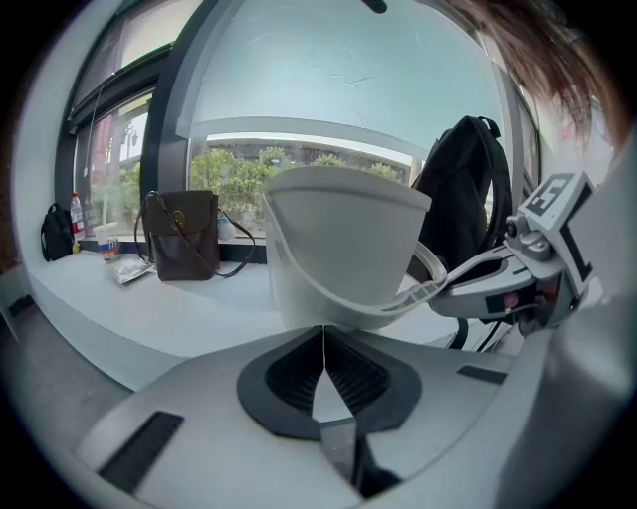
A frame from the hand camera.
Prompt: What is the distance between the camera and point 216,307? No need to be exact. Use a full sentence.
Response: The range from the camera to point 216,307 is 211 millimeters.

Prompt: Estimate depth: point 211,329. No need to be exact. Use a full sentence.
Response: Point 211,329 is at a depth of 170 millimeters.

Prompt: Along the viewing direction, how far away is point 430,329? No need to be exact. Use a full sentence.
Response: Relative to the camera, point 430,329 sits at a depth of 217 millimeters.

Prompt: Of point 229,203 and point 424,270, which is a longer way from the camera? Use a full sentence.
Response: Comparing point 229,203 with point 424,270, the object at greater depth is point 229,203.

Prompt: depth of point 411,138
No need to be exact. Use a full sentence.
Response: In camera coordinates, point 411,138 has a depth of 388 millimeters.

